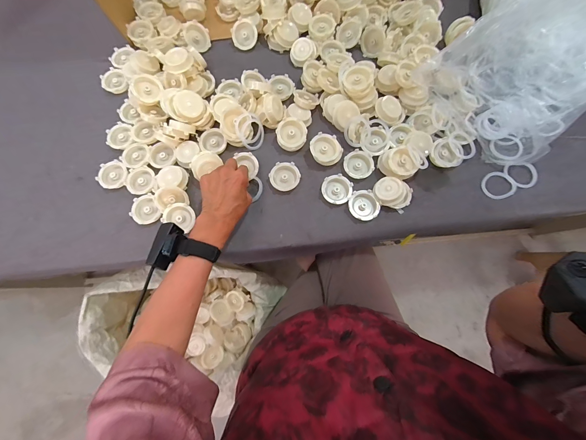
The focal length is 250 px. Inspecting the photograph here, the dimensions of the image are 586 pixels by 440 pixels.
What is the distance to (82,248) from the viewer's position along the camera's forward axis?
0.470m

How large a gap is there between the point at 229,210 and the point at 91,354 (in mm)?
451

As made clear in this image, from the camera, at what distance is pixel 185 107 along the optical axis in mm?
494

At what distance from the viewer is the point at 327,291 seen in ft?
1.889

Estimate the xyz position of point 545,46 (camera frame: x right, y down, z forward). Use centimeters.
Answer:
(51.9, -35.8, 51.0)

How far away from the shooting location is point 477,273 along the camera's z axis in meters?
1.113

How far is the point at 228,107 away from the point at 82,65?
0.402 m

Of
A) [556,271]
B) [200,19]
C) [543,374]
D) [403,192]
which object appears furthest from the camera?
[200,19]

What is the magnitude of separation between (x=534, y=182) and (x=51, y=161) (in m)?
0.991

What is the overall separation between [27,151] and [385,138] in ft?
2.460

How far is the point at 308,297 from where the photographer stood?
22.45 inches

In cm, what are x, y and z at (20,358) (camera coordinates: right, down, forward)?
(-119.8, 61.1, 108.9)

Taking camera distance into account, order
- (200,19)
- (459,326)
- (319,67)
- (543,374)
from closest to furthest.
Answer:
(543,374) → (319,67) → (200,19) → (459,326)

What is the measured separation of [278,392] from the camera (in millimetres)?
249

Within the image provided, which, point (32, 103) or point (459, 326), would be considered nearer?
point (32, 103)

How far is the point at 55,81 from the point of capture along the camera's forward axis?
22.26 inches

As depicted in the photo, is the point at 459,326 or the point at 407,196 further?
the point at 459,326

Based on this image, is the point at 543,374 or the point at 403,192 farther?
the point at 403,192

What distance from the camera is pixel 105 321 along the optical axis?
57.7 centimetres

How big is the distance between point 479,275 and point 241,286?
1.072m

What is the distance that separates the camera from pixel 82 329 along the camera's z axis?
1.712 ft

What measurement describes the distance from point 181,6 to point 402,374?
80.1 centimetres

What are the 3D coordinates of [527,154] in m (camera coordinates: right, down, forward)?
(0.457, -0.128, 0.481)
